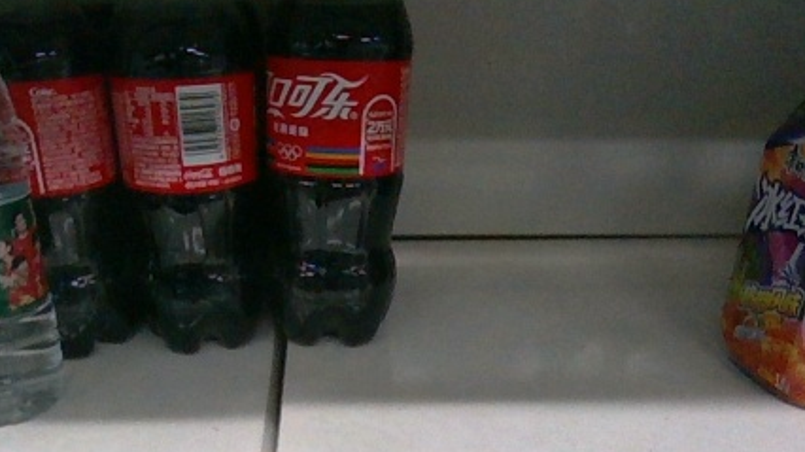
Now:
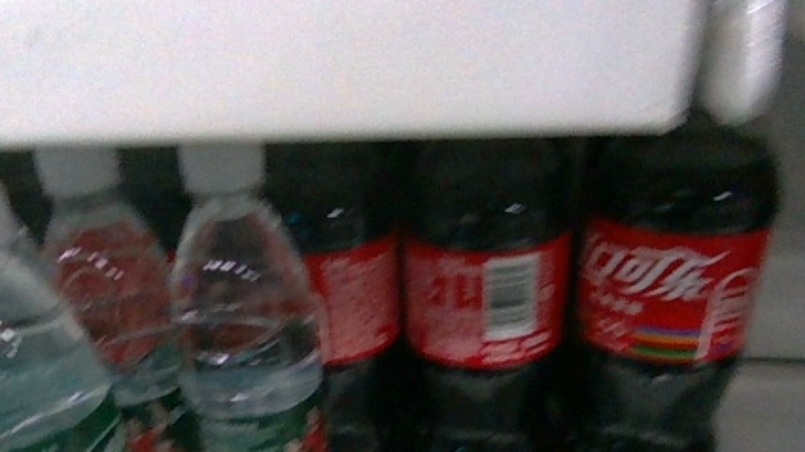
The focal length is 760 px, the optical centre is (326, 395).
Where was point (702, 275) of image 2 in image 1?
[350, 97]
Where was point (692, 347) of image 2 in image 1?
[354, 163]
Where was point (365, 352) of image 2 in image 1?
[80, 187]
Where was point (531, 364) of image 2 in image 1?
[229, 192]
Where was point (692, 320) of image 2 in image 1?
[350, 138]
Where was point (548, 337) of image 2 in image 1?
[242, 169]
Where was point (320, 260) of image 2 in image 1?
[25, 87]
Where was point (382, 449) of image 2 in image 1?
[108, 298]
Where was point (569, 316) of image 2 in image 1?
[262, 155]
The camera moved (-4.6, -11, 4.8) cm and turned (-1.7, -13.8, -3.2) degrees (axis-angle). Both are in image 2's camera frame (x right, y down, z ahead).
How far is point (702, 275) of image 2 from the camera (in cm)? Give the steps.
Match in image 1: (350, 97)
Lens distortion: small
Corrected for the turn = (350, 97) rotated by (1.7, 13.8, 3.2) degrees = (558, 65)
Shift in y = 65 − 275 = -210 px
Pixels from centre = 65 − 395 = -330 px
Depth = (focal length × move down − pixels from centre × move ahead) ÷ shift = (760 × (-11) − (-330) × 4.8) ÷ (-210) = (-8360 − (-1584)) ÷ (-210) = -6776 ÷ (-210) = 32.3 cm
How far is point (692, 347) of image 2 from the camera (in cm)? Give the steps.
Match in image 1: (354, 163)
Lens distortion: small
Corrected for the turn = (354, 163) rotated by (1.7, 13.8, 3.2) degrees = (558, 135)
Shift in y = 135 − 347 = -212 px
Pixels from centre = 135 − 395 = -260 px
Depth = (focal length × move down − pixels from centre × move ahead) ÷ shift = (760 × (-11) − (-260) × 4.8) ÷ (-212) = (-8360 − (-1248)) ÷ (-212) = -7112 ÷ (-212) = 33.5 cm
